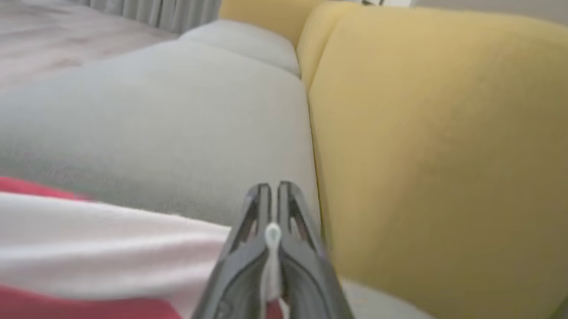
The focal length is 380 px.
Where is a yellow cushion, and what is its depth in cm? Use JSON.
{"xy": [491, 121], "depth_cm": 41.2}
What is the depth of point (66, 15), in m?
2.758
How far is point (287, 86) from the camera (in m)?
1.218
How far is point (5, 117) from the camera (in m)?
0.521
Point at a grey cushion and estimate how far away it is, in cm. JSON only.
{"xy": [168, 125], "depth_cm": 61.8}
